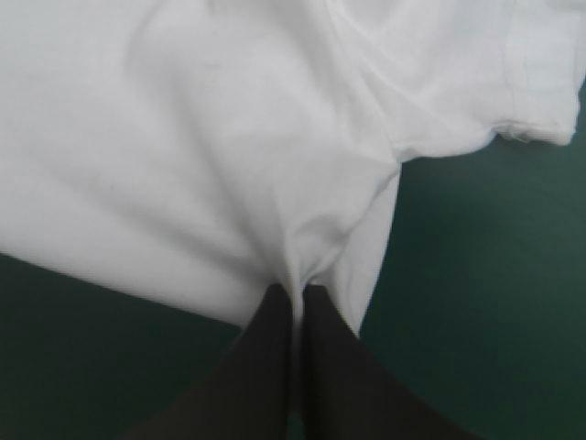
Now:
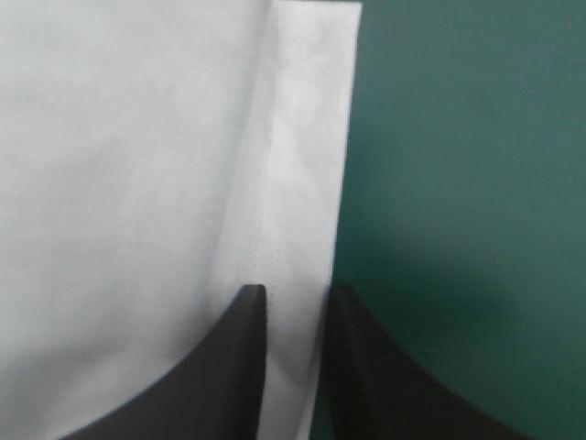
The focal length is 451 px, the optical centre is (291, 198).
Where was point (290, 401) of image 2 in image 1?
out of view
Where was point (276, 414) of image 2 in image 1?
out of view
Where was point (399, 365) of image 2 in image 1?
on the gripper
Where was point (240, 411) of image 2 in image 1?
on the gripper
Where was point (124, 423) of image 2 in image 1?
on the gripper
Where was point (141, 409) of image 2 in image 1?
on the gripper
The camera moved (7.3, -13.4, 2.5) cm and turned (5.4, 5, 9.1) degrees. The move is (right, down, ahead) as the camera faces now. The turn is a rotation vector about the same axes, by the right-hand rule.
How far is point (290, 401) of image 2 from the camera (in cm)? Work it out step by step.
In image 1: out of view, so can't triangulate
Estimated depth ≈ 12.2 cm
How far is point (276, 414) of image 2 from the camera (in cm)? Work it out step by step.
In image 1: out of view, so can't triangulate
Estimated depth ≈ 12.1 cm
